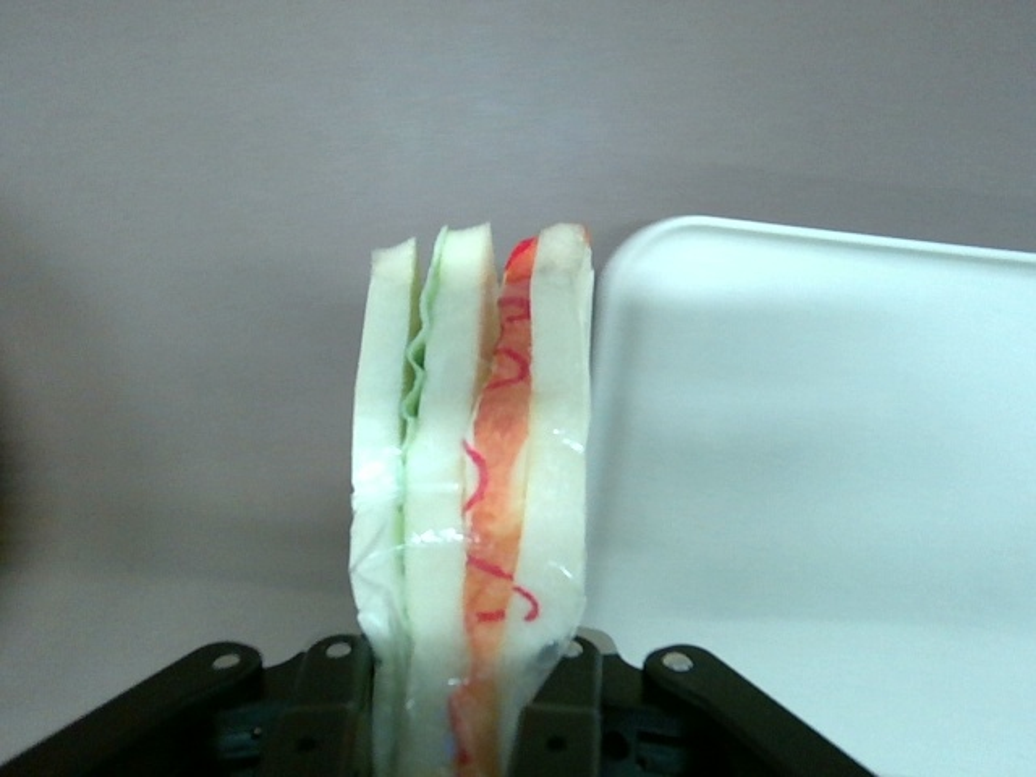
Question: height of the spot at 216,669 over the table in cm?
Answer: Approx. 16.4 cm.

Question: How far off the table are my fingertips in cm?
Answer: Approx. 10.4 cm.

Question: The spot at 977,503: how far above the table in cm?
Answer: Approx. 0.0 cm.

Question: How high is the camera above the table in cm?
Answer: Approx. 24.7 cm.

